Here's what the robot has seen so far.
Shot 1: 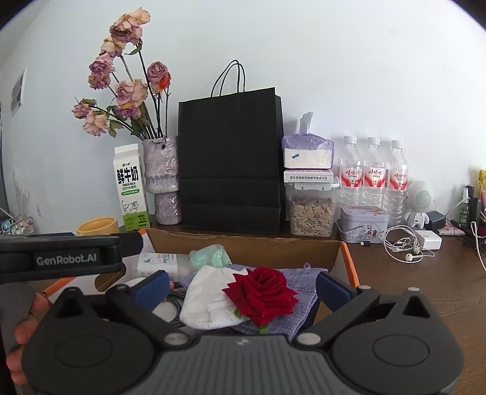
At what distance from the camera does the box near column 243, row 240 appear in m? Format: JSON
{"estimate_m": 0.33}
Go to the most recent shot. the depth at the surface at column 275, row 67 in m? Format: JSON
{"estimate_m": 0.49}
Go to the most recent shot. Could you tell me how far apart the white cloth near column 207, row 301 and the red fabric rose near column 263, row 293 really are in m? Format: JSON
{"estimate_m": 0.05}
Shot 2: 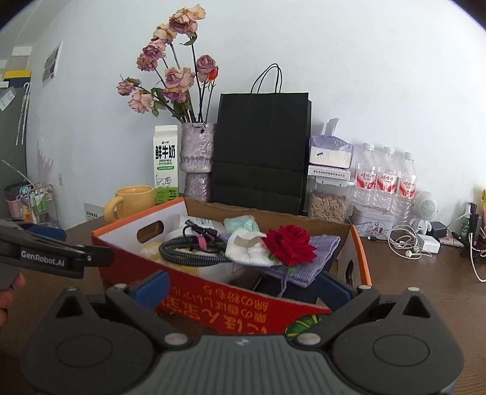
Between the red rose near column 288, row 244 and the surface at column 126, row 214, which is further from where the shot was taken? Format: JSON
{"estimate": "surface at column 126, row 214"}
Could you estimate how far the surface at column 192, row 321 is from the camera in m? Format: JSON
{"estimate_m": 0.22}
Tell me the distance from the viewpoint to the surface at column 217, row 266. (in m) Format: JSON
{"estimate_m": 0.24}
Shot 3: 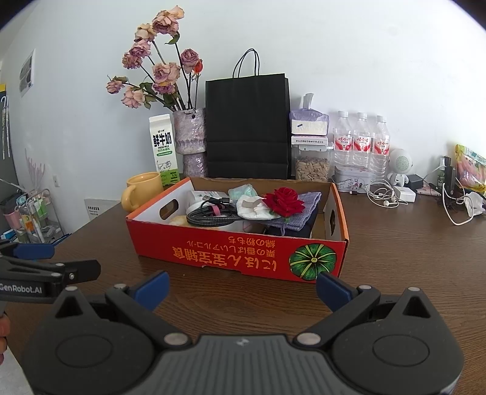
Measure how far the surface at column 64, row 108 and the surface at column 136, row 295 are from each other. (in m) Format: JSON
{"estimate_m": 1.50}
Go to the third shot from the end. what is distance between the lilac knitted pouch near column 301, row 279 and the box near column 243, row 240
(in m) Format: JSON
{"estimate_m": 0.13}
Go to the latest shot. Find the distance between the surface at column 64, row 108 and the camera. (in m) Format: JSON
{"estimate_m": 0.92}
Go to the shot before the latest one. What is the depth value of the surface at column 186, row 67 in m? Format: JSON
{"estimate_m": 0.48}
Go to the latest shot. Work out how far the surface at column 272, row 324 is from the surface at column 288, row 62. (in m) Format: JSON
{"estimate_m": 0.71}
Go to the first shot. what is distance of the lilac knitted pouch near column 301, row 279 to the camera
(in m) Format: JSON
{"estimate_m": 0.21}
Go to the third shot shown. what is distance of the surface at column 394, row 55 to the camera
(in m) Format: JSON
{"estimate_m": 0.45}
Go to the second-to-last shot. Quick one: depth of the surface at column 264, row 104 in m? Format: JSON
{"estimate_m": 0.53}
